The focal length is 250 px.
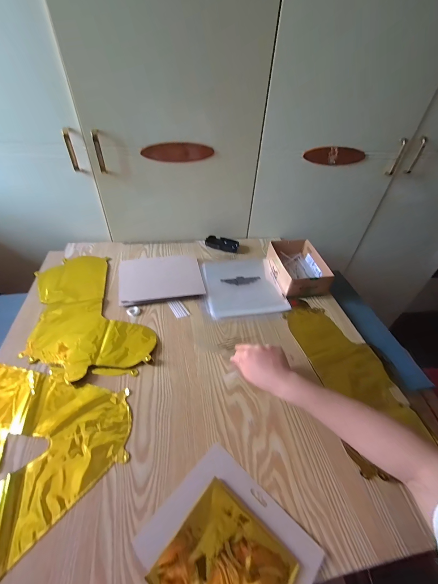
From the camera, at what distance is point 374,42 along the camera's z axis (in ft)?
2.303

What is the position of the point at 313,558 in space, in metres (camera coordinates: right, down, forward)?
(0.124, 0.351, 0.331)

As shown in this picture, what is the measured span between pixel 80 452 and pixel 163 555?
0.191 metres

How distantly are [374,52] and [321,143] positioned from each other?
284mm

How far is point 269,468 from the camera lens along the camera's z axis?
40.6 cm

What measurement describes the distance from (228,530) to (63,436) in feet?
0.973

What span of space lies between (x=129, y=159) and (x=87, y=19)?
0.262 meters

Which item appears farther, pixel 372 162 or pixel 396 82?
pixel 372 162

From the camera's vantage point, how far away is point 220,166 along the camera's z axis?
0.757 m

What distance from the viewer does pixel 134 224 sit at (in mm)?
791

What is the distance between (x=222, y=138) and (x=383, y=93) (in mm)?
507

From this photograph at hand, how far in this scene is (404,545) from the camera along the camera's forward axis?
35.3cm

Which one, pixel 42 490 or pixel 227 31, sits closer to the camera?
pixel 42 490

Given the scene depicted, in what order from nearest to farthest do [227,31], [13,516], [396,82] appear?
[13,516], [227,31], [396,82]

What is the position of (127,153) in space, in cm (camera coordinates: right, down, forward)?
(-24.3, -36.8, 66.8)

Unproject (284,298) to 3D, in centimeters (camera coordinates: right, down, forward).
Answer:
(18.1, 1.7, 69.0)

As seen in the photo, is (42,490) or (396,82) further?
(396,82)

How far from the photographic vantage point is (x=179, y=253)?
81.9 cm

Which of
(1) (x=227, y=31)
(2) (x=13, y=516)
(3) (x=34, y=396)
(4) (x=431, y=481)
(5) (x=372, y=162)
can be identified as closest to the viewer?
(4) (x=431, y=481)

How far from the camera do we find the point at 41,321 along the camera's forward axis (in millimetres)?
577

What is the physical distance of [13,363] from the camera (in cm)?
50.9

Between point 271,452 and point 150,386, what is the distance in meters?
0.248

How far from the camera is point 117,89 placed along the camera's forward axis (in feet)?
1.998
